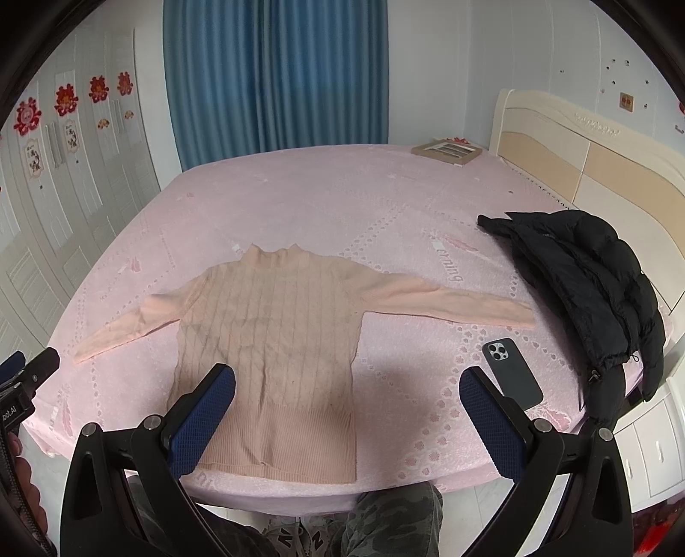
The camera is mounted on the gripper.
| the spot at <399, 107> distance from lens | 72.0 in |
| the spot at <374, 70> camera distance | 61.7 in |
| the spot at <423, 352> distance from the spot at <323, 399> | 7.5 in |
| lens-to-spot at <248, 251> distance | 24.3 in |
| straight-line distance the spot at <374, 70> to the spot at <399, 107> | 15.8 in |
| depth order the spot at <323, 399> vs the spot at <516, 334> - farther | The spot at <516, 334> |
